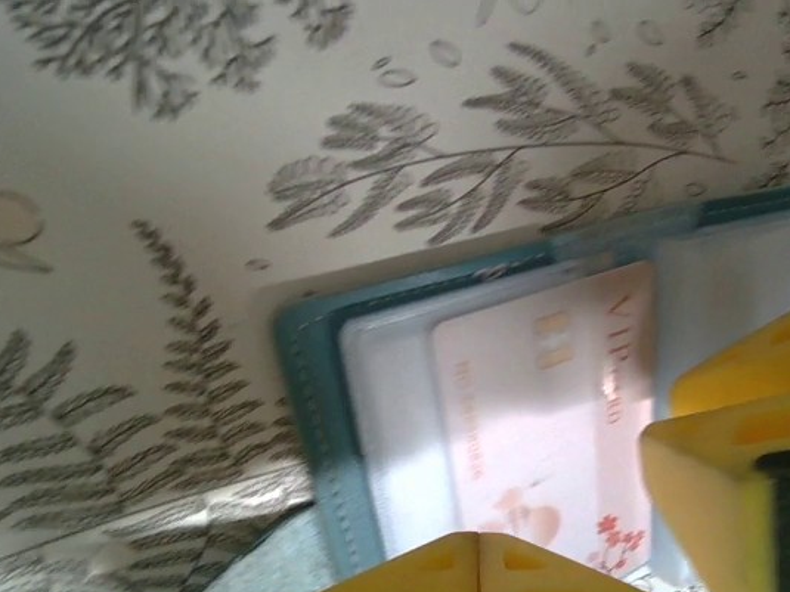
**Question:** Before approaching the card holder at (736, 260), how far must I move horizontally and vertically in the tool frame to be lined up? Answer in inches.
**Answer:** Shift 2.2 in right and 1.4 in up.

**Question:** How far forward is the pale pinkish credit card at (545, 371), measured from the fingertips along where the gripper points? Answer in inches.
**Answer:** Close to 1.6 in.

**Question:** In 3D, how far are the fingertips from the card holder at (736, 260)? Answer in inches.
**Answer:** Close to 3.2 in.

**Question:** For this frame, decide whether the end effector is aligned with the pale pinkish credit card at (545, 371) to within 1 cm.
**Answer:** no

